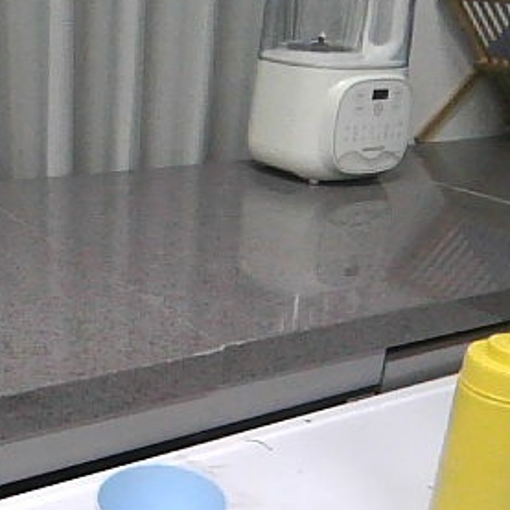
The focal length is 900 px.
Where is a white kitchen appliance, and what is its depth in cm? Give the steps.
Pixel: (332, 102)
Opposite edges: (256, 81), (407, 85)
Size in the image = sqrt((407 - 256)^2 + (85 - 81)^2) = 151 px
Actual size: about 21.8 cm
Depth = focal length * actual size / size in the image = 900 * 21.8 / 151 = 129.9 cm
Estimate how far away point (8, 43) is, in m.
1.234
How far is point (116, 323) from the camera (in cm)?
82.4
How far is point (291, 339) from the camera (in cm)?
82.3
